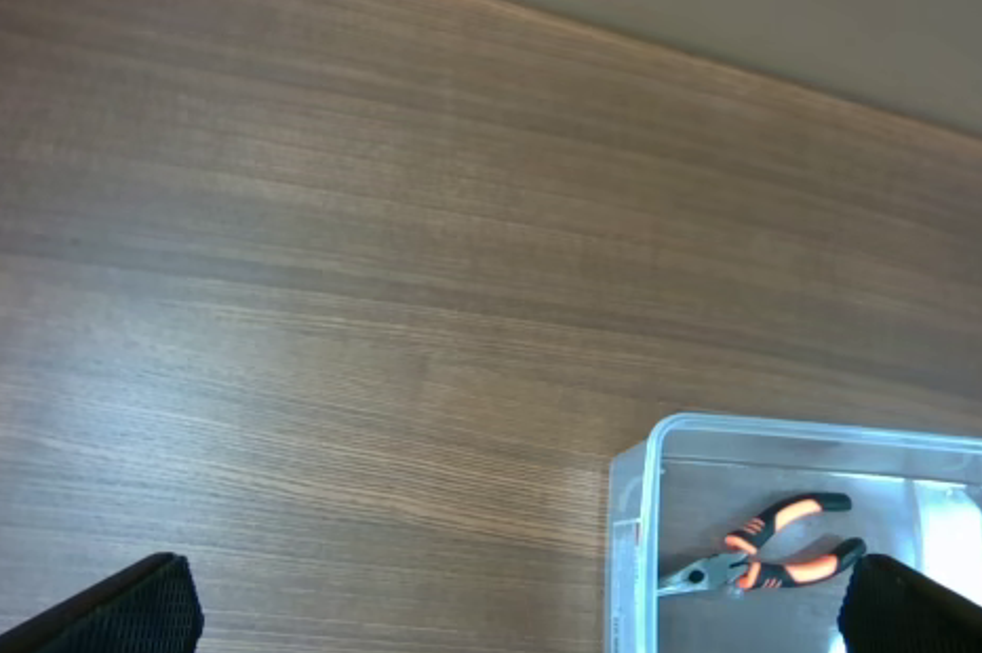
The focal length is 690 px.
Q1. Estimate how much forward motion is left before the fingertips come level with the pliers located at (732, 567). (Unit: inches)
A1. 9.6

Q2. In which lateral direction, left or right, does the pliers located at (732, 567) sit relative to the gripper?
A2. right

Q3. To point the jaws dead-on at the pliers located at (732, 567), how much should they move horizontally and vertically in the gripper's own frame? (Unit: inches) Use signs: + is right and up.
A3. 4.9, -9.2

